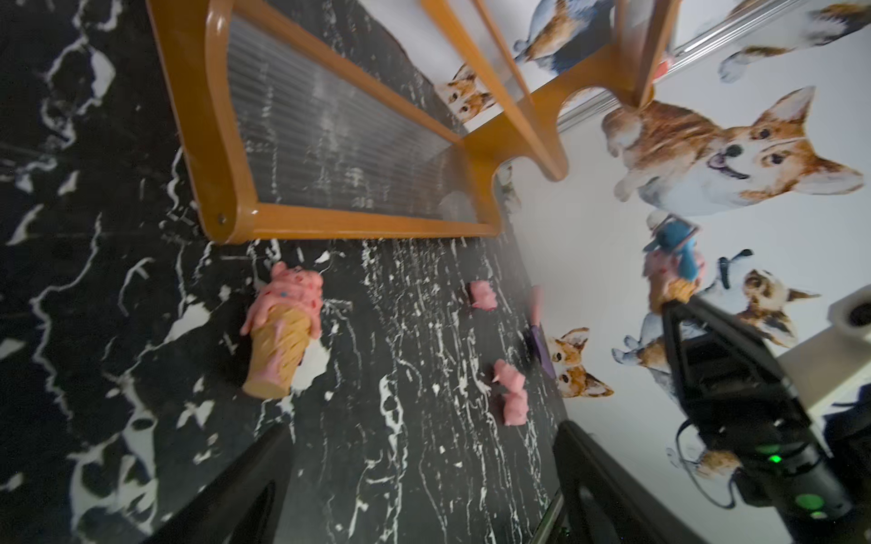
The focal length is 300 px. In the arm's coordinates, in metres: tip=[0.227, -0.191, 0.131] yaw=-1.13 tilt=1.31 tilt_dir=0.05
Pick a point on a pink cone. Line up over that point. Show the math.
Pink cone: pixel (282, 328)
Where the gripper would land: (230, 463)
Error right in the image ≈ -0.011 m (measured in the arm's xy plane; from this camera angle, the point appears right of the landing spot)
Error up in the image ≈ 0.054 m
Image right, in the arm's axes = (cos(yaw), sin(yaw)) = (cos(-1.13), sin(-1.13)) = (0.427, -0.904)
Image up, in the arm's axes = (-sin(yaw), cos(yaw)) = (0.904, 0.427)
Move = error right × image right + error up × image up = -0.011 × (0.427, -0.904) + 0.054 × (0.904, 0.427) = (0.044, 0.033) m
New position = tip + move = (0.227, -0.191) + (0.044, 0.033) = (0.271, -0.158) m
Distance to move = √(0.044² + 0.033²) = 0.055 m
Lined up to begin with (within 0.02 m)? 0.055 ≥ 0.02, so no
